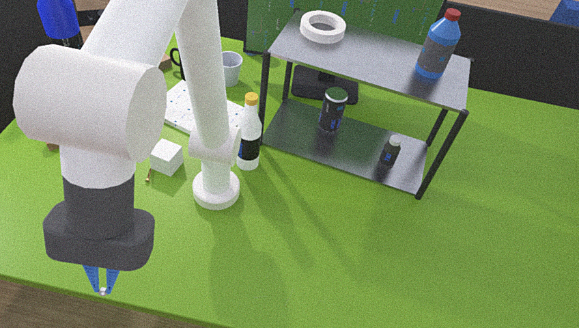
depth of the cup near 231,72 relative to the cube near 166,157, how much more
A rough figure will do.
25 cm

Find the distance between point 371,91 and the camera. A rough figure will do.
145 cm

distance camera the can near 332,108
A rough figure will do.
121 cm

